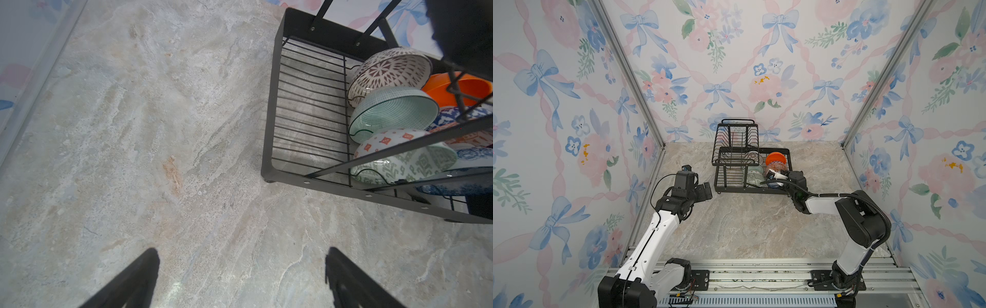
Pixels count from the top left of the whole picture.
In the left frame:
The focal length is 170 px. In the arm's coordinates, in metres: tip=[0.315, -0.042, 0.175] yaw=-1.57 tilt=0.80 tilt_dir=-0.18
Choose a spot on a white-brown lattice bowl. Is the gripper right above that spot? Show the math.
White-brown lattice bowl: pixel (386, 72)
Spot straight below the gripper: (220, 233)
Gap right in the picture: about 0.263 m
Gap up in the picture: about 0.234 m
Picture right, in the arm's axes = (cos(yaw), sin(yaw)) = (cos(-1.57), sin(-1.57)) = (0.001, -1.000)
Picture up, in the arm's axes = (-sin(yaw), cos(yaw)) = (1.000, 0.001)
Move = gap right * picture right + gap up * picture up = 0.263 * (0.001, -1.000) + 0.234 * (1.000, 0.001) = (0.234, -0.263) m
Goal = tip + move = (0.315, -0.042) + (0.234, -0.263) = (0.549, -0.305) m
Length of the move = sqrt(0.234^2 + (-0.263)^2) = 0.352 m
Lined up (within 0.02 m)? 0.352 >= 0.02, so no
